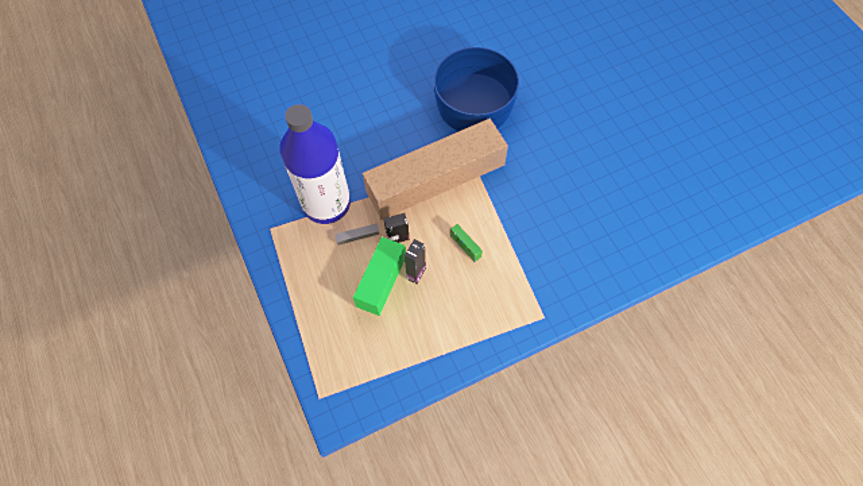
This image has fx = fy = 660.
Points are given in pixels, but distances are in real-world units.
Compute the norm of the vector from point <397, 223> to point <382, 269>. 6.5 centimeters
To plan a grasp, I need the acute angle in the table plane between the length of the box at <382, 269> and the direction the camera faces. 23 degrees
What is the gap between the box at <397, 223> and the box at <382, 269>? 0.7 centimeters
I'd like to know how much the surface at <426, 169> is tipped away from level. 0 degrees
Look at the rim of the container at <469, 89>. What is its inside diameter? 12.1 centimeters
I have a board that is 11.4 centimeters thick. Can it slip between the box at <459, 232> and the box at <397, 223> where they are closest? no
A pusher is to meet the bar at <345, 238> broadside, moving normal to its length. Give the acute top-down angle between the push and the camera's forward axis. 16 degrees
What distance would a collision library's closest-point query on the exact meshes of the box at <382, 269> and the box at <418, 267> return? 1.4 centimeters
